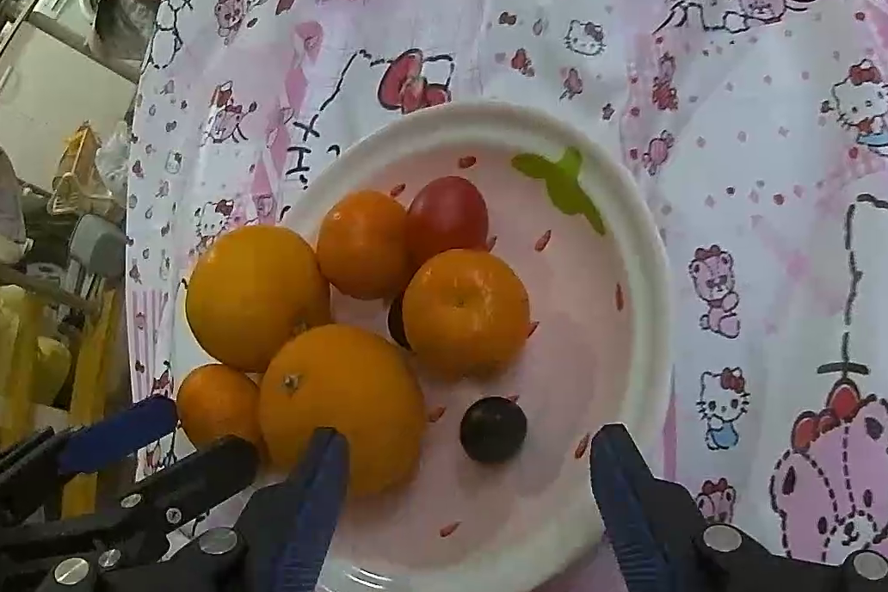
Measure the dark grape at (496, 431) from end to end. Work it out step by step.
Actual size ≈ 2.3 cm
Opposite edges: (459, 431), (527, 431)
Size in pixels = 527 - 459 = 68 px
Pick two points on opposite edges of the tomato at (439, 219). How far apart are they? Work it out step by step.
Actual size ≈ 3.0 cm
Opposite edges: (410, 227), (487, 207)
Size in pixels = √((487 - 410)² + (227 - 207)²) = 80 px
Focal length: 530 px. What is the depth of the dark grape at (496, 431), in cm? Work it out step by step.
Distance = focal length × actual size / size in pixels = 530 × 2.3 / 68 = 17.9 cm
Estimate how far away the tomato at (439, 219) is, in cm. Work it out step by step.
Distance = focal length × actual size / size in pixels = 530 × 3.0 / 80 = 19.9 cm
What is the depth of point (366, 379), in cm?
17.0
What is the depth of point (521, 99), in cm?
21.6
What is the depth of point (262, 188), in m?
0.27
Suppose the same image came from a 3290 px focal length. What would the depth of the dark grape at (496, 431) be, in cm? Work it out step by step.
Distance = focal length × actual size / size in pixels = 3290 × 2.3 / 68 = 111.3 cm
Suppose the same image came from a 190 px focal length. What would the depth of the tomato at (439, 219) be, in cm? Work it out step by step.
Distance = focal length × actual size / size in pixels = 190 × 3.0 / 80 = 7.1 cm
